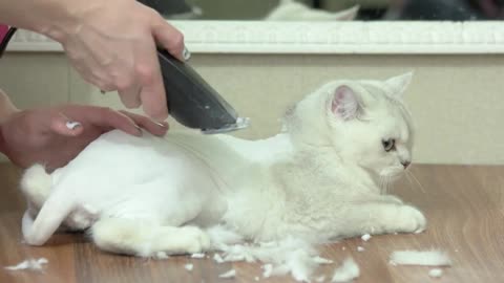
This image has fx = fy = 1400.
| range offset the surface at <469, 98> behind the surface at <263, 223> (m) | 0.42 |
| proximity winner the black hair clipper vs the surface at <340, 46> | black hair clipper |
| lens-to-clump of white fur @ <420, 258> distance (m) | 1.39 |
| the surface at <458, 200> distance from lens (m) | 1.63 |
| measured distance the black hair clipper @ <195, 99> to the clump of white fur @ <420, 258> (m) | 0.27 |
